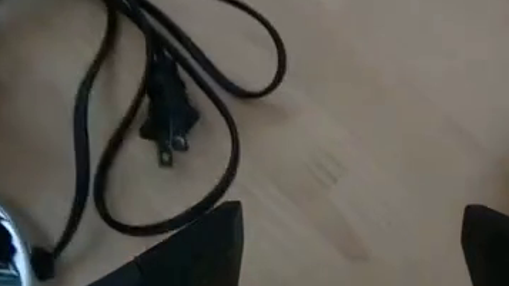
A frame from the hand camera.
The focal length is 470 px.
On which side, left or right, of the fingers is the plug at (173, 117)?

Confirmed: left.

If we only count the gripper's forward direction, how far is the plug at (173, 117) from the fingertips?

9.6 centimetres forward.

